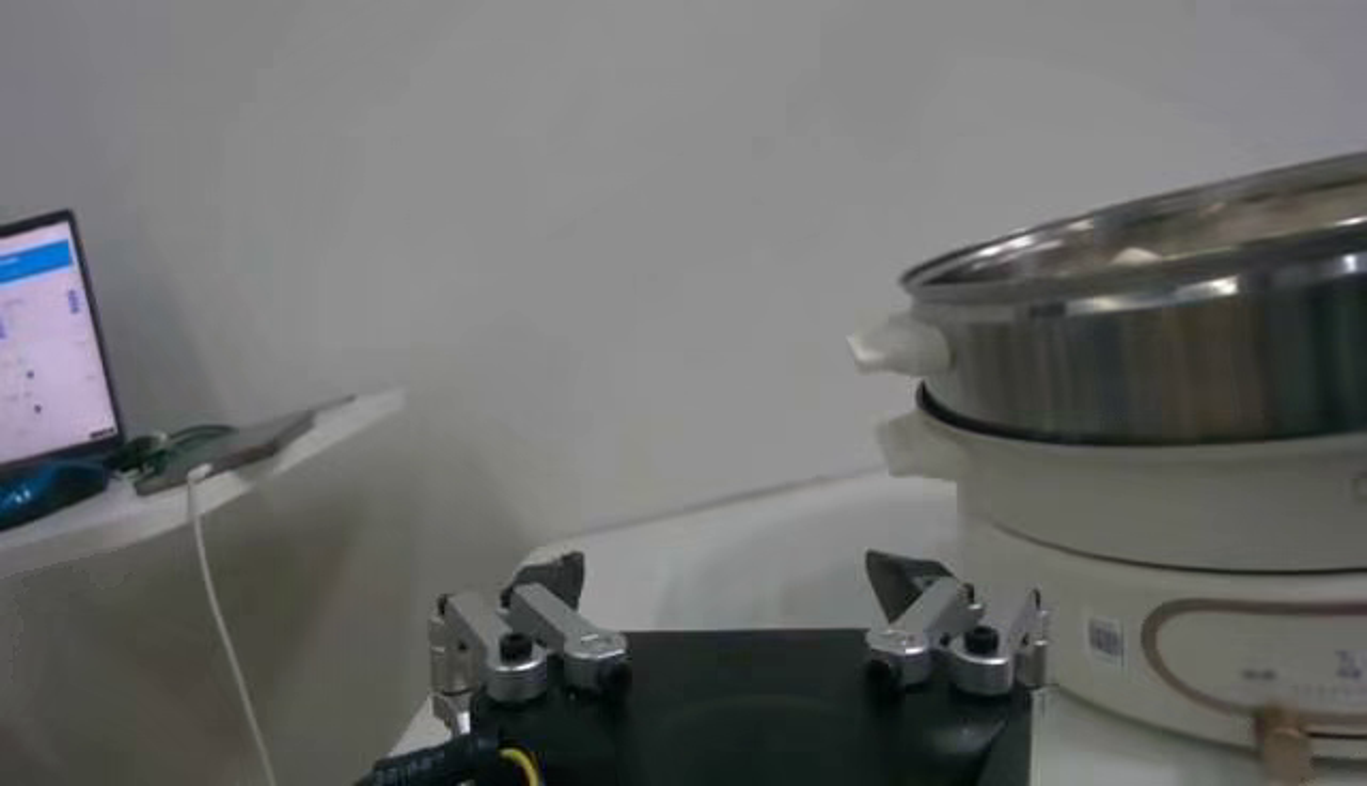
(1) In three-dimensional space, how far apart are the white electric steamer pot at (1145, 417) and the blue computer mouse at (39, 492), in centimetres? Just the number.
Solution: 61.7
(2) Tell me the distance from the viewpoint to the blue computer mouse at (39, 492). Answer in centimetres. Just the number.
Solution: 44.2
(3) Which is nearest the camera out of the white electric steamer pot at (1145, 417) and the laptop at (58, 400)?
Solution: white electric steamer pot
